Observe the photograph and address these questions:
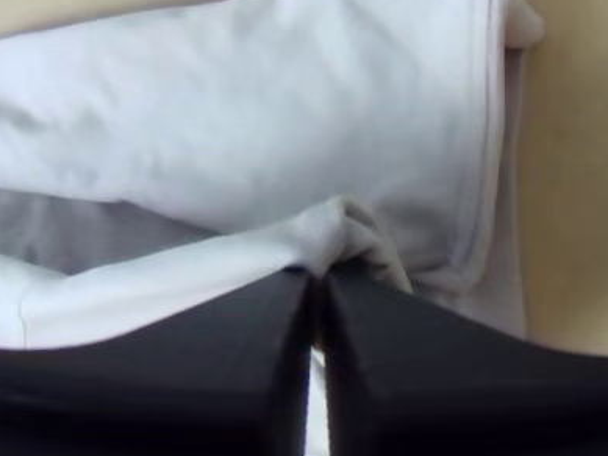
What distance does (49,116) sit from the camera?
236mm

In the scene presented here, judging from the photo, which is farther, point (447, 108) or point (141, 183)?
point (141, 183)

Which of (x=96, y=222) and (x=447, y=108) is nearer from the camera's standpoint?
(x=447, y=108)

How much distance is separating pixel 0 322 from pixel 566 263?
0.772ft

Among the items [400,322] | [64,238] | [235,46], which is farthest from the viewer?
[64,238]

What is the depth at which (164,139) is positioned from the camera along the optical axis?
215 mm

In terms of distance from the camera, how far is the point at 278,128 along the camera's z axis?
199 mm

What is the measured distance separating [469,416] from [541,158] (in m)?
0.177

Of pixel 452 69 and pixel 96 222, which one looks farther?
pixel 96 222

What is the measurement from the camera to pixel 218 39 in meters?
0.207

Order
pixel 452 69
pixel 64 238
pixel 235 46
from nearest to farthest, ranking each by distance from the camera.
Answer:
pixel 452 69
pixel 235 46
pixel 64 238

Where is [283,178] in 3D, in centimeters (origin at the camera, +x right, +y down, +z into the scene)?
(-0.8, -1.8, 19.9)

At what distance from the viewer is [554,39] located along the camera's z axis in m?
0.193

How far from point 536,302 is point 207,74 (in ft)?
0.520

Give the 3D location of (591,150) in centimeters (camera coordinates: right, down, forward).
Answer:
(11.2, -2.7, 18.8)

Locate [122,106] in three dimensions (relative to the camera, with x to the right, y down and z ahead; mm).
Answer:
(-80, -51, 222)

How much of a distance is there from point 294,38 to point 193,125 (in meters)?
0.054

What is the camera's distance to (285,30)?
19.8 centimetres

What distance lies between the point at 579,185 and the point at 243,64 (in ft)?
0.461

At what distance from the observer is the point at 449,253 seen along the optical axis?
181 mm

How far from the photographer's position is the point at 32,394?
0.132ft

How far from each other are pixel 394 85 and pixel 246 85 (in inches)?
2.30

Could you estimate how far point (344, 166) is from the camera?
0.191 metres
